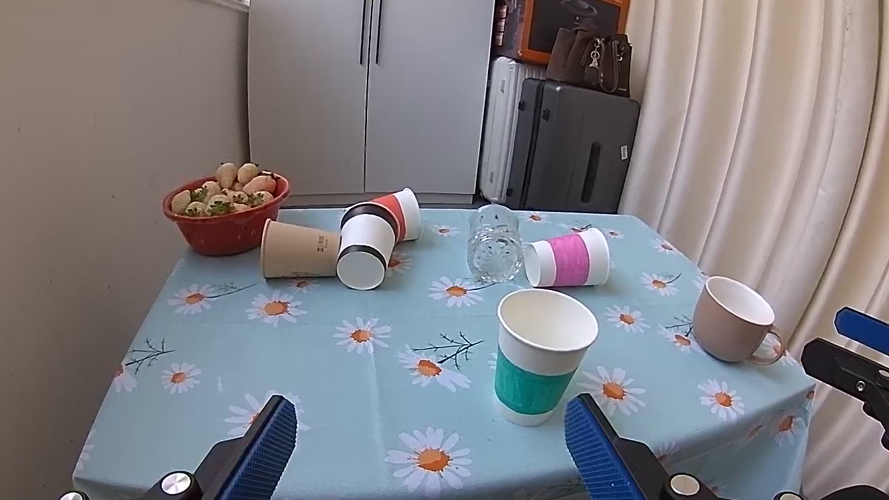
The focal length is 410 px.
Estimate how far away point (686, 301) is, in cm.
50.3
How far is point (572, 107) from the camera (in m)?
1.216
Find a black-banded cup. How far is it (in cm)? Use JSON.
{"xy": [363, 251], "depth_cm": 43.7}
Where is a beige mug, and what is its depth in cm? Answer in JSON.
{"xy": [734, 317], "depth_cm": 35.7}
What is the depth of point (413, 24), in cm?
141.9
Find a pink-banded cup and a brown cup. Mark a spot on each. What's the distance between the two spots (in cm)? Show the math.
Pink-banded cup: pixel (568, 259), depth ≈ 47.0 cm
Brown cup: pixel (297, 248), depth ≈ 44.3 cm
Gap in the image plane ≈ 31.2 cm
Depth gap = 47.0 - 44.3 = 2.7 cm
Straight-line distance = √(gap in the image plane² + depth gap²) = √(31.2² + 2.7²) = 31.3 cm
